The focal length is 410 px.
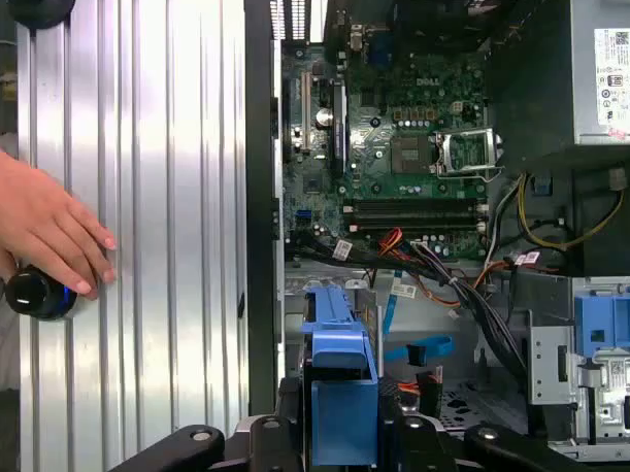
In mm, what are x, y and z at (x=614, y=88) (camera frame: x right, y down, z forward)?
(239, -118, 328)

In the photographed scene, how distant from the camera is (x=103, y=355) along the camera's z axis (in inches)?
18.31

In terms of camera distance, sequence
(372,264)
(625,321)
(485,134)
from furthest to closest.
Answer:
(485,134)
(372,264)
(625,321)

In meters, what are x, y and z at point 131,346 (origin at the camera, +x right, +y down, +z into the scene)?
(-0.212, 0.128, 0.467)

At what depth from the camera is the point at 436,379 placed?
0.297 metres

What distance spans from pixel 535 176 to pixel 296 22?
31.7cm

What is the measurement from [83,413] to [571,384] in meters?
0.498

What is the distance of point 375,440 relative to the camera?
13.0 cm

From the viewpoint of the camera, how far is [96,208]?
0.468m

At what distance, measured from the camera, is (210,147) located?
476 mm

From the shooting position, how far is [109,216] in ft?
1.536

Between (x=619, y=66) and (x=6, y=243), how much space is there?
0.580 meters

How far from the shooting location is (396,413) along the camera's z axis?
0.124 meters

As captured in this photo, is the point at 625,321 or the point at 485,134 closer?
the point at 625,321

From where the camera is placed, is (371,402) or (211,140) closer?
(371,402)

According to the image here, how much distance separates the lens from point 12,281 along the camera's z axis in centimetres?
41.2

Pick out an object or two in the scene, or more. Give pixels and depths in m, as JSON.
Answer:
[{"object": "case floor", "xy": [481, 396], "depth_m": 0.441}, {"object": "black knob", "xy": [32, 296], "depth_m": 0.411}]

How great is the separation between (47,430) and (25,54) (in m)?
0.439
